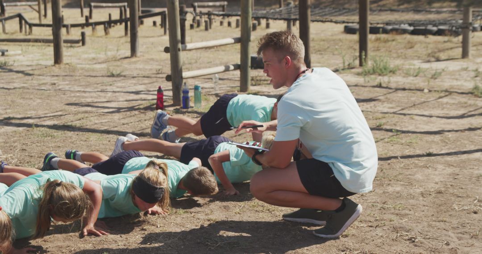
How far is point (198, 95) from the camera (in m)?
7.46
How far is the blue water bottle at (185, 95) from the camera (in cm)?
741.0
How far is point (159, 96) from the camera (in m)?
7.31
